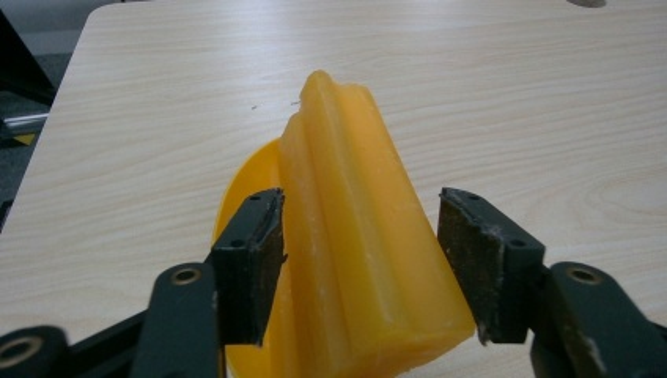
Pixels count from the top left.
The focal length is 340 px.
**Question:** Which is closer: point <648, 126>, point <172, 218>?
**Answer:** point <172, 218>

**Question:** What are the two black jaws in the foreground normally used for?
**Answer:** Gripping objects

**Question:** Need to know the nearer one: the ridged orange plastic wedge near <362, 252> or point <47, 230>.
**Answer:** ridged orange plastic wedge near <362, 252>

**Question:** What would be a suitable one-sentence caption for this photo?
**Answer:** A black gripper reaches around a ridged yellow-orange object on a pale table.

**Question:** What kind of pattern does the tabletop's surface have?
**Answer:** Light wood grain

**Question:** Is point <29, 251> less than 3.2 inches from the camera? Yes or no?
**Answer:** no

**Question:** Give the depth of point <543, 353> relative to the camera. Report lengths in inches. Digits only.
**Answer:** 2.6

